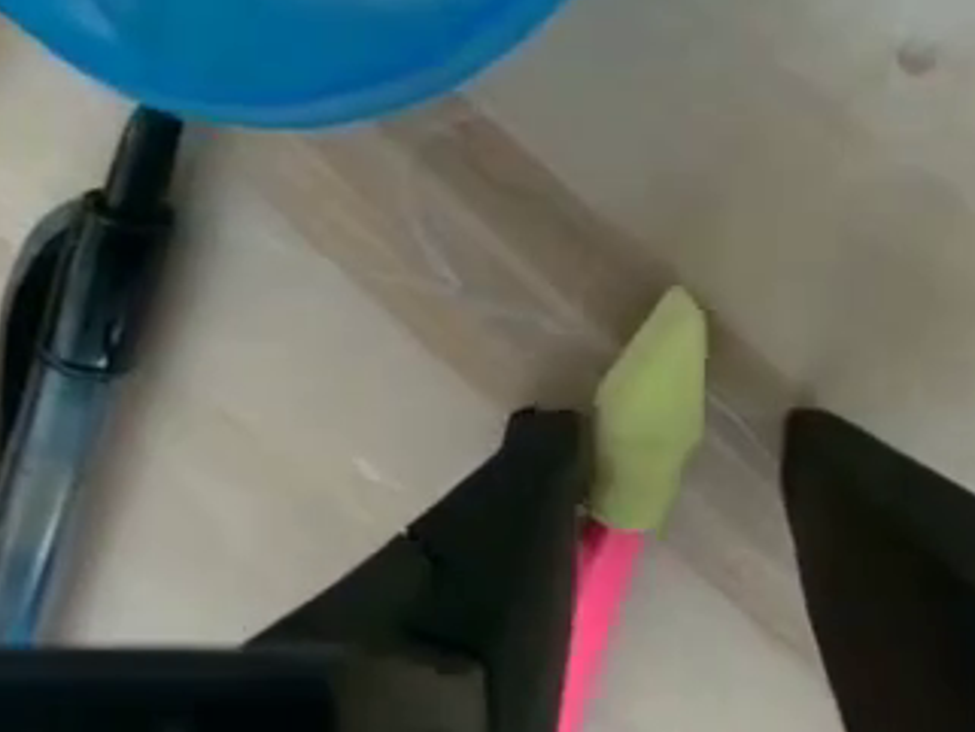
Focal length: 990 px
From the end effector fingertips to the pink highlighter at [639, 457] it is 1.5 cm.
